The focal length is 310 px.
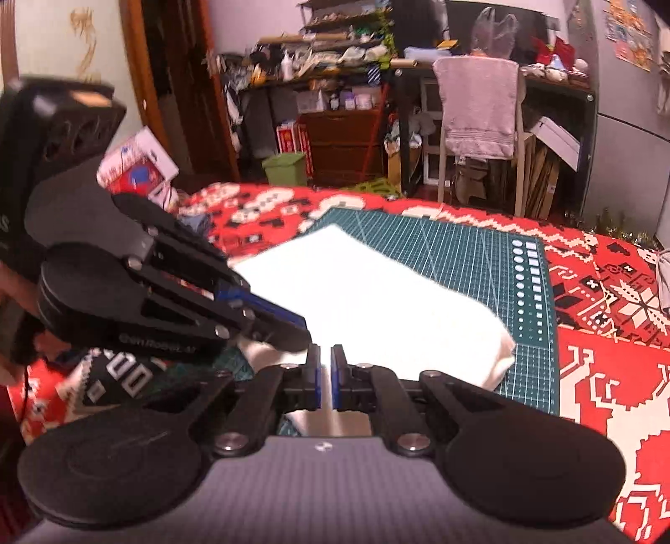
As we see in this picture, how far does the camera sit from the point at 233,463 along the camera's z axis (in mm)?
48

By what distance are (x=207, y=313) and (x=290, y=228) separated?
0.973 feet

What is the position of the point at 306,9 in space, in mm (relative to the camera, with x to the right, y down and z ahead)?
(-108, -1813, 1532)

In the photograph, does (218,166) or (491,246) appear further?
(218,166)

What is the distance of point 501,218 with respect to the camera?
379 millimetres

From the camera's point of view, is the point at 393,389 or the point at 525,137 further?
the point at 525,137

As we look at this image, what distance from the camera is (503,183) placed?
1312 millimetres

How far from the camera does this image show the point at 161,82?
2.118m

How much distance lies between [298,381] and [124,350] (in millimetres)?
71

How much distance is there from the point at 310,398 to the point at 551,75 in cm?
163.7

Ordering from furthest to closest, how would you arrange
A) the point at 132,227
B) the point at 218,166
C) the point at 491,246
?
the point at 218,166 > the point at 491,246 > the point at 132,227

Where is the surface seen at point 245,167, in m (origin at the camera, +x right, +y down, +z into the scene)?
(-0.583, -0.821, 2.207)

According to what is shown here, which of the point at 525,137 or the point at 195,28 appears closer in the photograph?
the point at 525,137

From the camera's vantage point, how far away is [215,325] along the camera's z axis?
13.2cm

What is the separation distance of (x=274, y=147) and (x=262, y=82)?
23.81 inches

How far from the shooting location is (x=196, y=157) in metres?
2.484

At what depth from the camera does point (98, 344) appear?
94mm

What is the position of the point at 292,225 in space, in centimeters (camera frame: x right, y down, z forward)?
(-4.2, -6.9, 42.6)

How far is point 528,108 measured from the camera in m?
1.090

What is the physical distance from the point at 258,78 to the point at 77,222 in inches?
82.51

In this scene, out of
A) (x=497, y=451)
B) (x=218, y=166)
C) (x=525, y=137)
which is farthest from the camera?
(x=218, y=166)

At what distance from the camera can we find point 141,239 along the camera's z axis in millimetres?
144

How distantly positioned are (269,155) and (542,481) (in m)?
2.548
